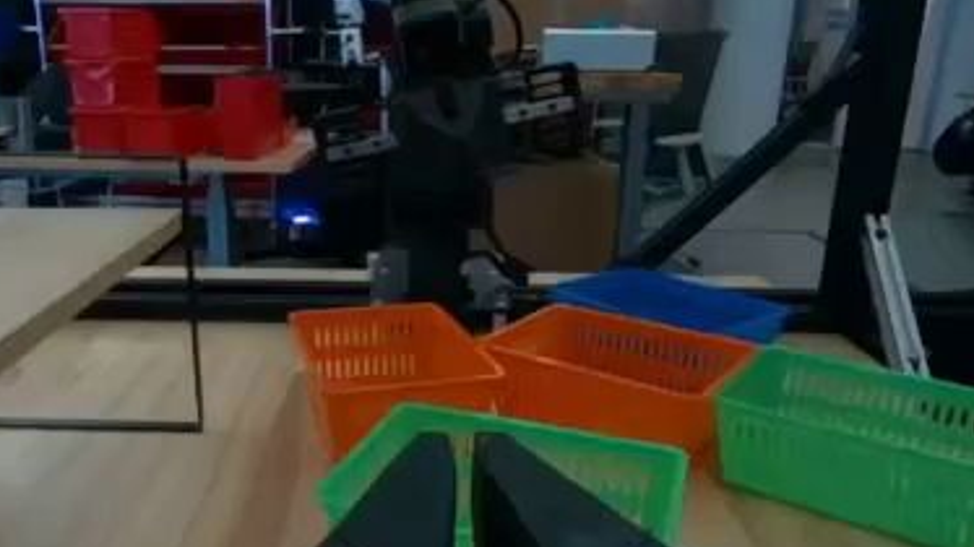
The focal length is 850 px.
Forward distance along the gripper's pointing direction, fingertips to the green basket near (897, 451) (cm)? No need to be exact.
About 30 centimetres.
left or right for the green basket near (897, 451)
Right.
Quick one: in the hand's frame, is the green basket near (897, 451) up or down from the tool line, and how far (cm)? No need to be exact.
Down: 16 centimetres.
